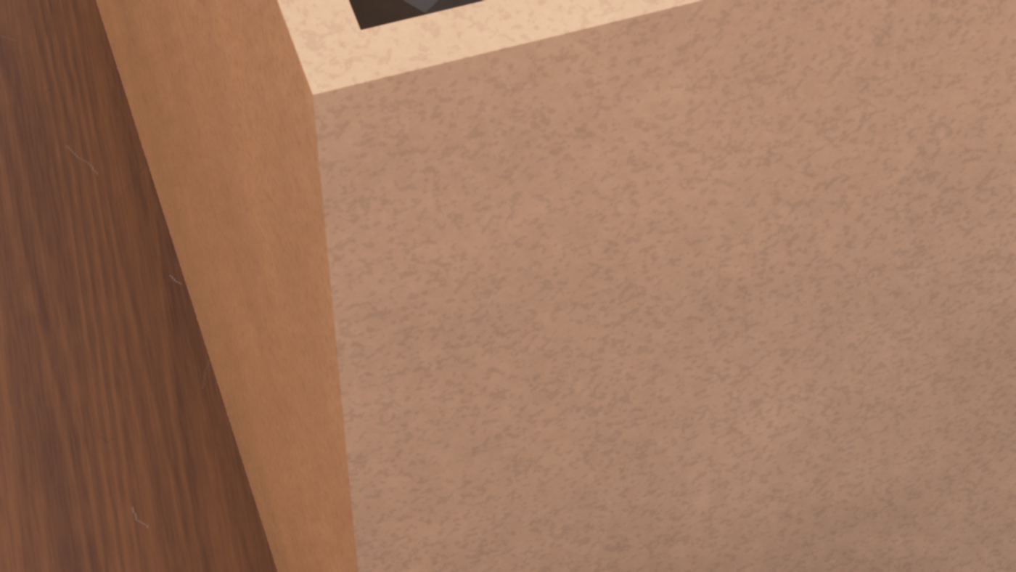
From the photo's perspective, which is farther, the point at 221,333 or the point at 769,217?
the point at 221,333

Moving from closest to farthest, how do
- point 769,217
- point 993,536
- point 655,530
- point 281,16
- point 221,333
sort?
1. point 281,16
2. point 769,217
3. point 655,530
4. point 993,536
5. point 221,333

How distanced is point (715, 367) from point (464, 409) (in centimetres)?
3.6

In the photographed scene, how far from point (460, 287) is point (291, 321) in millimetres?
52

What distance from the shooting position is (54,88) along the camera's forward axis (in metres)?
0.588

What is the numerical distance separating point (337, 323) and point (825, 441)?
0.299 ft

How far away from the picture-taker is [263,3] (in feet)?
1.023

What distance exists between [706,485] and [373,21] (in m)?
0.192

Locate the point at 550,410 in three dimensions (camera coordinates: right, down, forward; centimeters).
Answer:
(0.6, 1.7, 35.3)

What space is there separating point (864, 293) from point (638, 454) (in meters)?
0.040

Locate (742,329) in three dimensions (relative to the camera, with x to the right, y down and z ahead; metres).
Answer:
(0.032, 0.006, 0.353)

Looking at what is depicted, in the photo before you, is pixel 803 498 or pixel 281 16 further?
pixel 803 498

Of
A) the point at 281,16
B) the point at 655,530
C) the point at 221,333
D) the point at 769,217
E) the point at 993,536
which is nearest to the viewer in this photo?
the point at 281,16

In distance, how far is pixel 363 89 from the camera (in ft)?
0.960

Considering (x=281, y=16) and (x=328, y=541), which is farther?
(x=328, y=541)

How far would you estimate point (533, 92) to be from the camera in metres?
0.302

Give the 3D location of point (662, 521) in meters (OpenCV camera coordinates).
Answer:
(0.023, 0.034, 0.385)

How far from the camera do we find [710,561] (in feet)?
1.309

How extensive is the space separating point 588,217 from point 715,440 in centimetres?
6.1

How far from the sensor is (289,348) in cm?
38.2

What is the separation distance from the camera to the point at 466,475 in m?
0.359

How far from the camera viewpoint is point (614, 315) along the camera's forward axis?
34.1 cm

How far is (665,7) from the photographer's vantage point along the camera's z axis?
0.298 m
